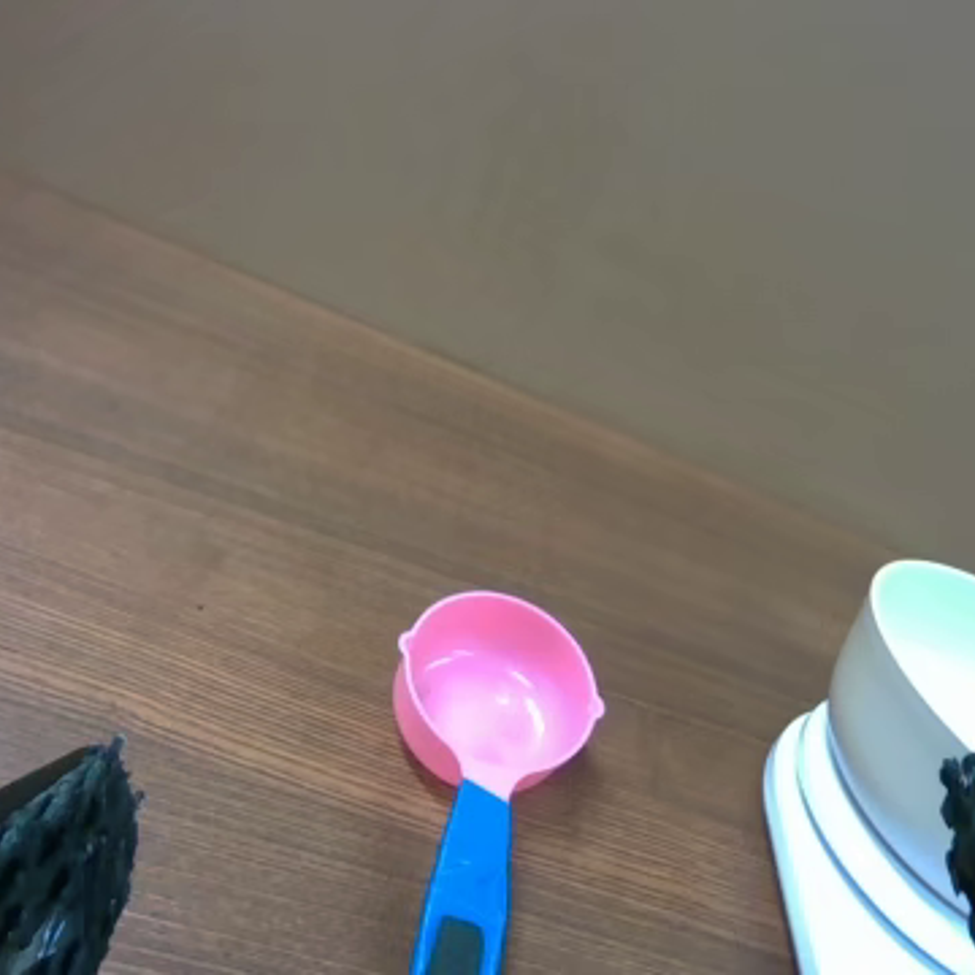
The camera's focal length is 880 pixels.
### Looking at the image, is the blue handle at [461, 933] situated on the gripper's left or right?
left

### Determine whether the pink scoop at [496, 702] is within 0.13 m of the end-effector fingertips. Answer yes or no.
no

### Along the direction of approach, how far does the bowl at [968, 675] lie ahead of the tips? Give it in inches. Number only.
10

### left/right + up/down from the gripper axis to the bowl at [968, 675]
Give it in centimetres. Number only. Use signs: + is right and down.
[19, 18]

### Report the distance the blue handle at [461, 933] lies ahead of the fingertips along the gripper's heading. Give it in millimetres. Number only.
98

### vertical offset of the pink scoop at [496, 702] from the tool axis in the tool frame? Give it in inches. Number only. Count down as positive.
6

